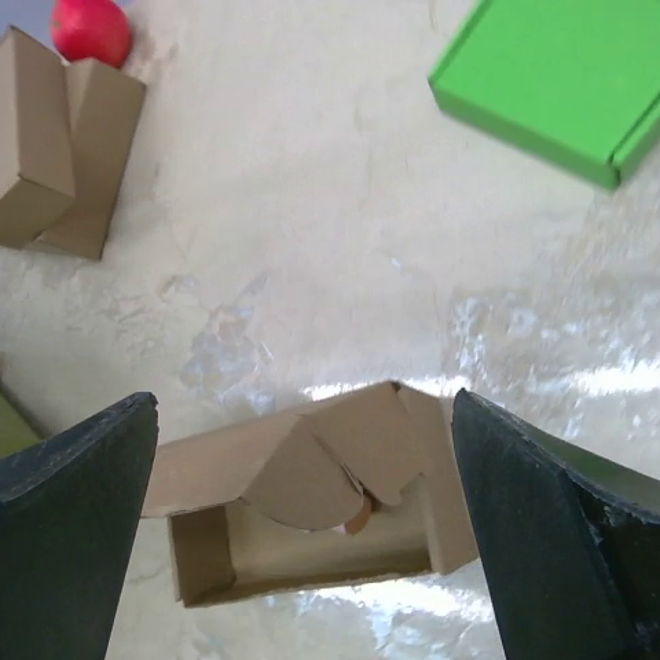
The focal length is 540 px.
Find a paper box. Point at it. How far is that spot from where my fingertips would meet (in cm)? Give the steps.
Where the fingertips would meet: pixel (301, 403), depth ~ 14.9 cm
Paper box: pixel (18, 184), depth ~ 43.2 cm
Ahead = object depth - fingertip depth = 43.2 - 14.9 = 28.3 cm
Right of the fingertips ~ -23.1 cm
Down from the fingertips ~ -14.2 cm
Distance = sqrt(ahead**2 + right**2 + down**2) = sqrt(28.3**2 + (-23.1)**2 + (-14.2)**2) = 39.2 cm
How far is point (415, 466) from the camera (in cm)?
25.0
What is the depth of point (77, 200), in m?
0.51
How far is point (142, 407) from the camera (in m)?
0.14
